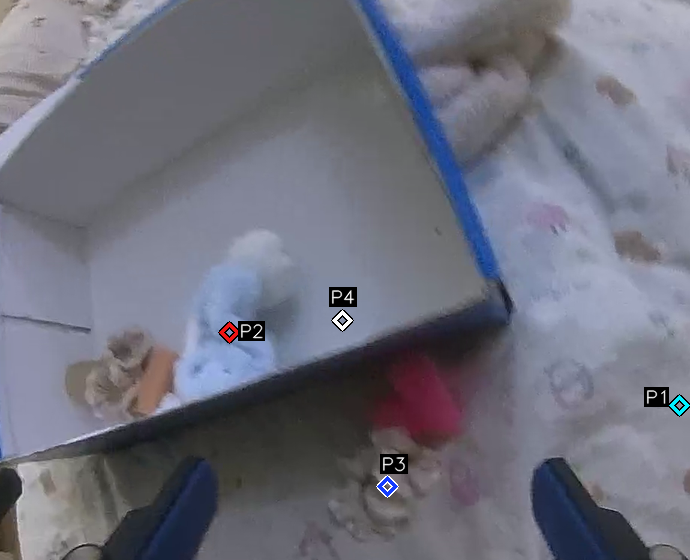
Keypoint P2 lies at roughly 22.9 centimeters from the camera.
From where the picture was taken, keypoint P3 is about 21.5 centimeters away.
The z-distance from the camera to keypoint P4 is 27.3 centimeters.
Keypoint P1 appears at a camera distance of 17.0 centimeters.
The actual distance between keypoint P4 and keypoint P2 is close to 7.2 centimeters.
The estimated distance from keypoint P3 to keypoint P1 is 15.3 centimeters.
